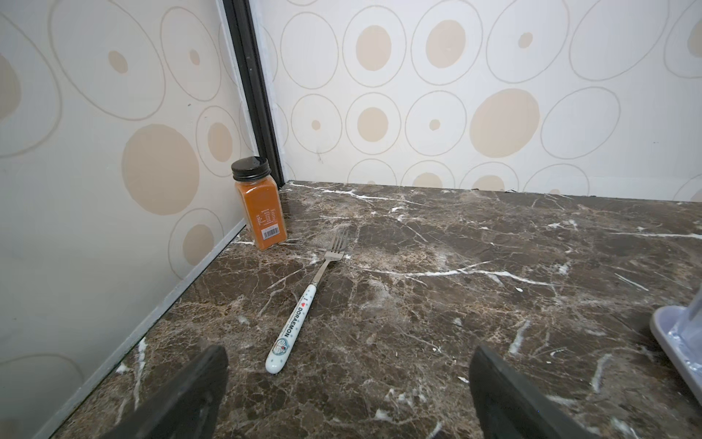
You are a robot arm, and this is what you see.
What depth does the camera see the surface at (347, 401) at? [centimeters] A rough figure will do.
18 cm
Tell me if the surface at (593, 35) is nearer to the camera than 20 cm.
No
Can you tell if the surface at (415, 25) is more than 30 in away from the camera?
No
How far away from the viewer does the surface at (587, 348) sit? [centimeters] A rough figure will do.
21 cm
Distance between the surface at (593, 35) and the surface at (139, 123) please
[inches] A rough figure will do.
24 in
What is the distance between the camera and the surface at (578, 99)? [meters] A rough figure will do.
0.38 m
